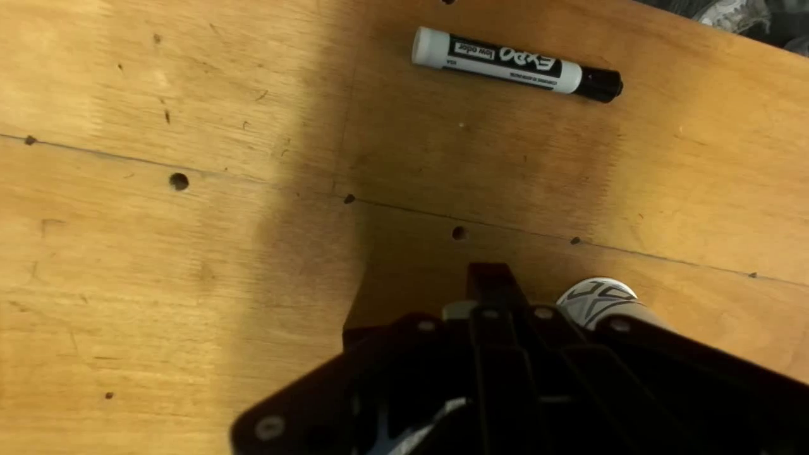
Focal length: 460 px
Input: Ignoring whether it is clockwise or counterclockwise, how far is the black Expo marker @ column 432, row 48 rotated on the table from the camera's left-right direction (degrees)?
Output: 10
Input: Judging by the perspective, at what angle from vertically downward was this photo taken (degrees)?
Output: 18
